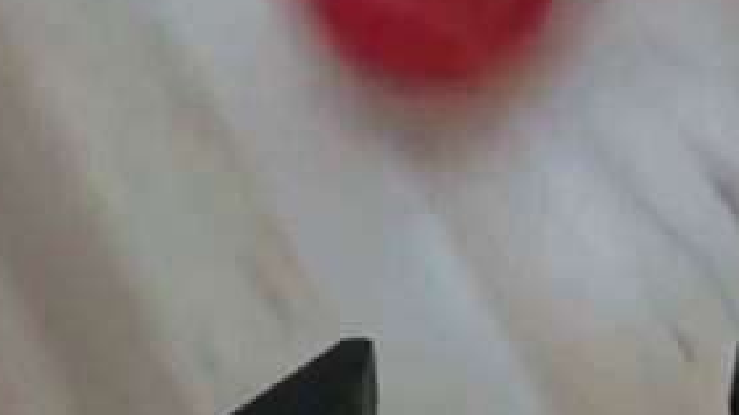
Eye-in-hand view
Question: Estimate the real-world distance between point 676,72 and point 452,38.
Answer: They're about 7.3 cm apart.

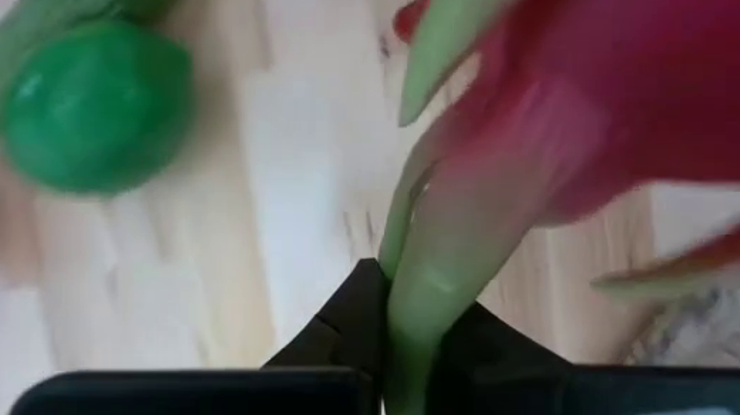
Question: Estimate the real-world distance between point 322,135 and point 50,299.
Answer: They're about 17.7 cm apart.

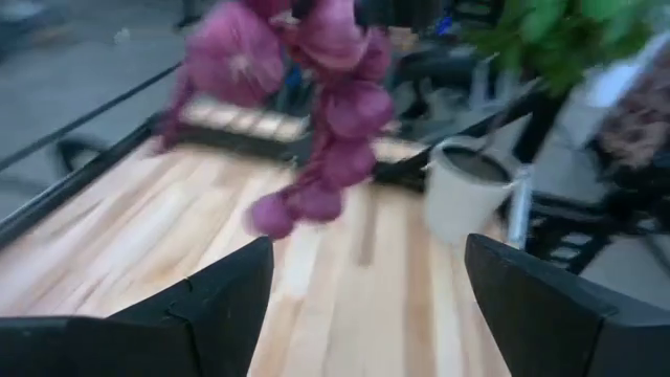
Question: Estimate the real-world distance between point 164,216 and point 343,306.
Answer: They're about 31.5 cm apart.

